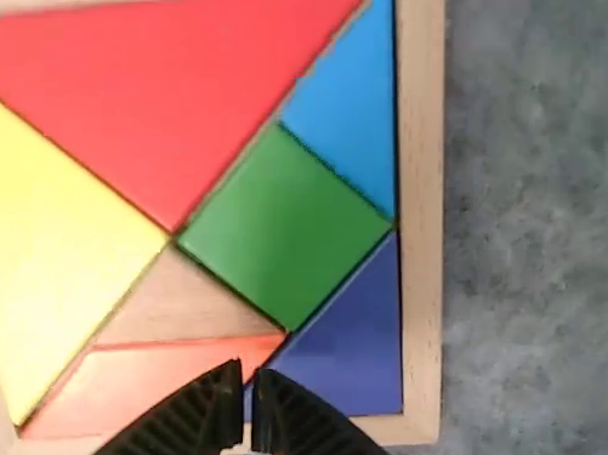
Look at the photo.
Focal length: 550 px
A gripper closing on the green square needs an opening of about 39 mm.
